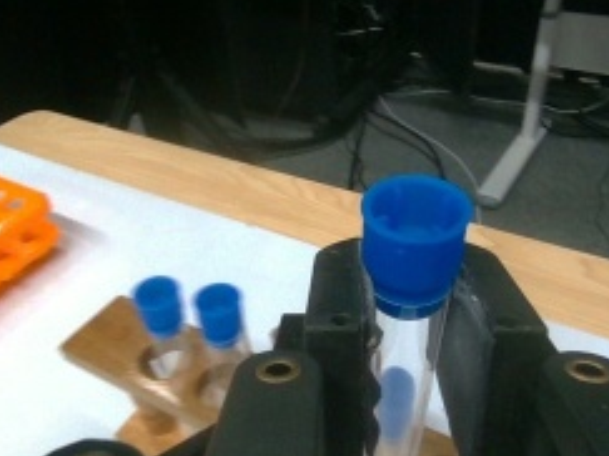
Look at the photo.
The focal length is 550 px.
The distance between the lens and the point at (x=134, y=359) is 9in.
The blue cap @ (x=414, y=286) lies at roughly 3in from the camera.
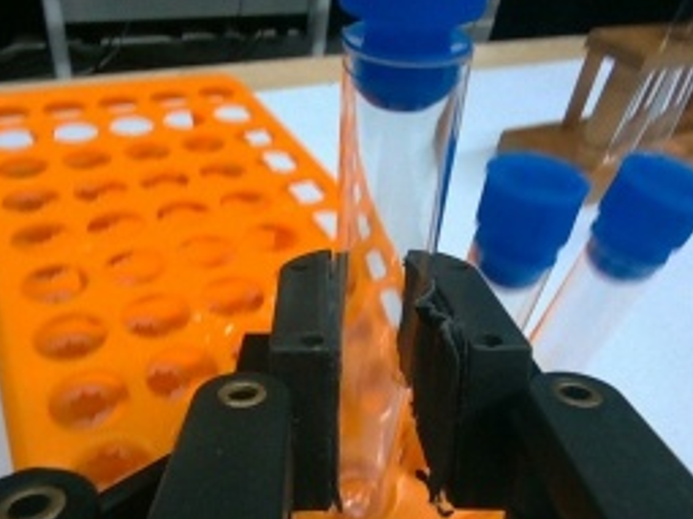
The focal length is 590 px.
The distance between the lens and the orange rack @ (x=110, y=229) is 7in.
The point at (x=392, y=188) lies at roughly 3in from the camera.
